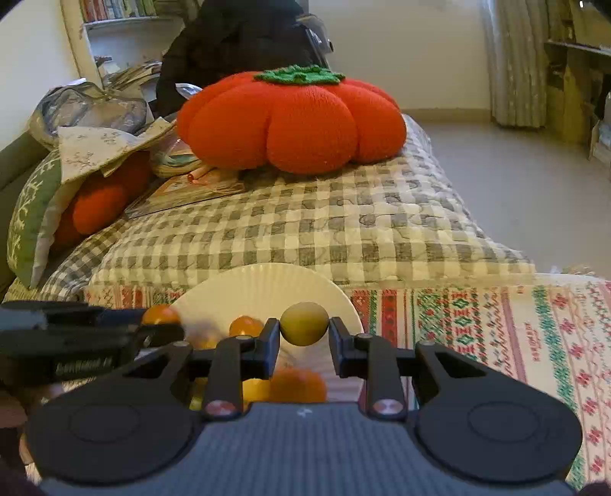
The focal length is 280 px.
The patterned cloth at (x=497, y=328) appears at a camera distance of 19.2 centimeters.
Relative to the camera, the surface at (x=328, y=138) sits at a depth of 29.5 centimeters.
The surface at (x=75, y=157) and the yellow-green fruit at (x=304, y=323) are 52.1 centimeters apart.
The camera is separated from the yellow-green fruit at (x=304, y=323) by 12.5 centimeters.
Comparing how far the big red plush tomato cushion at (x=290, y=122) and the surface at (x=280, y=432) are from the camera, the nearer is the surface at (x=280, y=432).
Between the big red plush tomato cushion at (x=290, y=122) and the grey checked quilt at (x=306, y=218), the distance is 11.3 centimeters.
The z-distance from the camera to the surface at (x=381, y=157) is 33.6 centimeters.
